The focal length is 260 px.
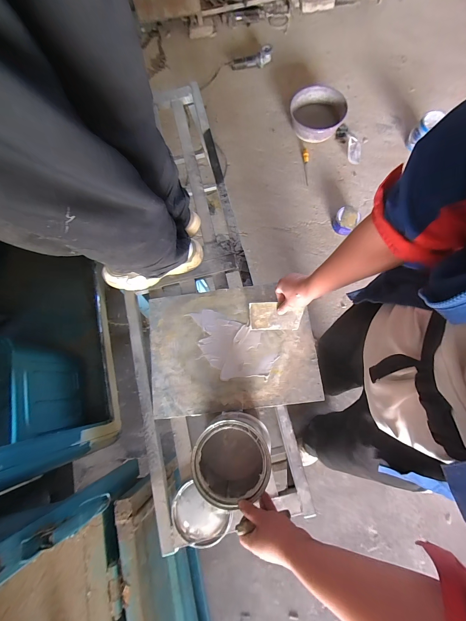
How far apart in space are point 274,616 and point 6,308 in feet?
5.552

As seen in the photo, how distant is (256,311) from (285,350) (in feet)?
0.420

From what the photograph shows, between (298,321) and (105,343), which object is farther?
(105,343)

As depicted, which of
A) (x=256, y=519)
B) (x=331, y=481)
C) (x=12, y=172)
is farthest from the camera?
(x=331, y=481)

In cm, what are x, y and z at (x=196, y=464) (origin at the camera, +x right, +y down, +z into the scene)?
(-7.2, 30.6, 51.7)

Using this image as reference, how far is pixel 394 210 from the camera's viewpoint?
35.4 centimetres

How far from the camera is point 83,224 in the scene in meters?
0.340

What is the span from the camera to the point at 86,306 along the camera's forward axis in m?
1.204

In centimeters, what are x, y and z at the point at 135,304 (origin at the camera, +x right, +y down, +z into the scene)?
(-28.9, -1.7, 77.7)

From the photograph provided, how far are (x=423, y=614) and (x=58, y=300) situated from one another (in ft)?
4.428

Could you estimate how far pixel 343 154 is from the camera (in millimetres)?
1724

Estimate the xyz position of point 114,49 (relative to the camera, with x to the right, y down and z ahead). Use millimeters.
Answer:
(-154, -340, 341)

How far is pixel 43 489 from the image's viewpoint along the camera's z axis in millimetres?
832

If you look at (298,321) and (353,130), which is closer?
(298,321)

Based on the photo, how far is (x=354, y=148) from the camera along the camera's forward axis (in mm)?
1725

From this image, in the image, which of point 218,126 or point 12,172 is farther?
point 218,126

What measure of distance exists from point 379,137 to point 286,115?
2.122 feet

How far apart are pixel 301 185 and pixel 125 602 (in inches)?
76.34

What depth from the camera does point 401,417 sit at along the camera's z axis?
0.365 m

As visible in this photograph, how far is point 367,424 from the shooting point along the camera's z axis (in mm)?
485

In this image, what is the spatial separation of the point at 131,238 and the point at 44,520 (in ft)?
1.678

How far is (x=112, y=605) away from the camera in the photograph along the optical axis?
1.863ft

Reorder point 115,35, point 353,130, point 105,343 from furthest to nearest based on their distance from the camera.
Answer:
point 353,130 → point 105,343 → point 115,35
